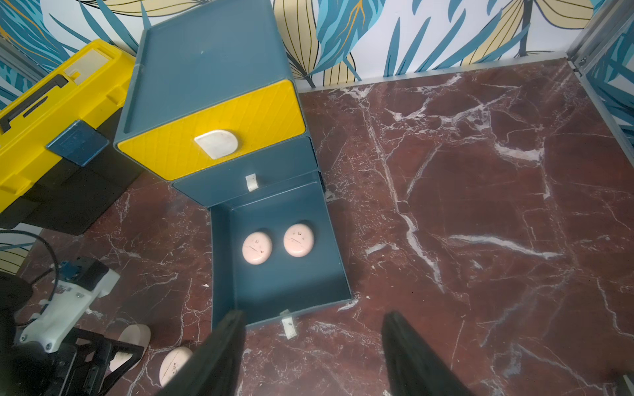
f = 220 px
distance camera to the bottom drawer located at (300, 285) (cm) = 34.3
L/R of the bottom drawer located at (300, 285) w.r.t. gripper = left
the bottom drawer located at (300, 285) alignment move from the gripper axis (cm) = left 1.8, down 18.1
